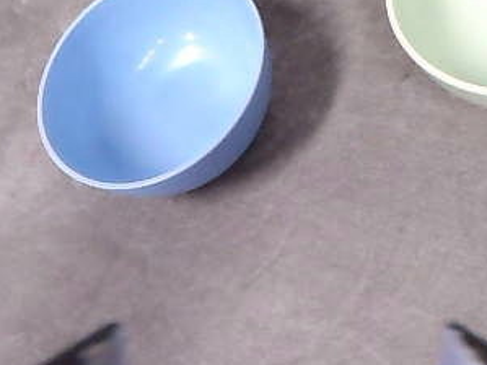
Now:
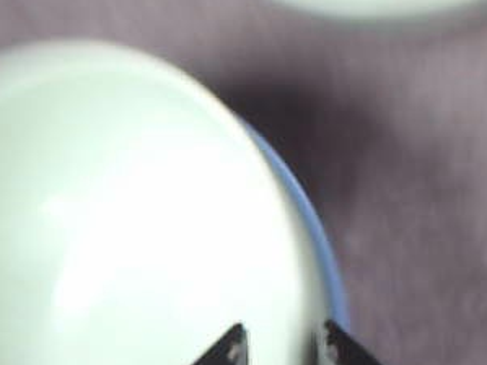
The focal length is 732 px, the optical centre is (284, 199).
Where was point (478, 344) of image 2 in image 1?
[326, 89]
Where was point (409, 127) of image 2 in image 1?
[292, 3]
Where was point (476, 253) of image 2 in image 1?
[325, 51]
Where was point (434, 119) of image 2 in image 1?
out of view
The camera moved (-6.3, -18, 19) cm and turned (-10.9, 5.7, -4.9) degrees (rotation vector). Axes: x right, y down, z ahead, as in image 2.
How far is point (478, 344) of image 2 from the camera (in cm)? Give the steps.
In image 1: (326, 89)
Lens distortion: small
Corrected for the turn = (326, 89) rotated by (10.9, -5.7, 4.9) degrees = (269, -58)
Shift in y = -58 - 344 = -402 px
Pixels from centre = -58 - 199 = -257 px
Depth = (focal length * move down - pixels from centre * move ahead) / shift = (732 * (-18) - (-257) * 19) / (-402) = (-13176 - (-4883)) / (-402) = -8293 / (-402) = 20.6 cm
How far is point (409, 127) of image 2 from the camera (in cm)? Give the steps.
In image 1: (292, 3)
Lens distortion: small
Corrected for the turn = (292, 3) rotated by (10.9, -5.7, 4.9) degrees = (241, -159)
Shift in y = -159 - 127 = -286 px
Pixels from centre = -159 - 199 = -358 px
Depth = (focal length * move down - pixels from centre * move ahead) / shift = (732 * (-18) - (-358) * 19) / (-286) = (-13176 - (-6802)) / (-286) = -6374 / (-286) = 22.3 cm
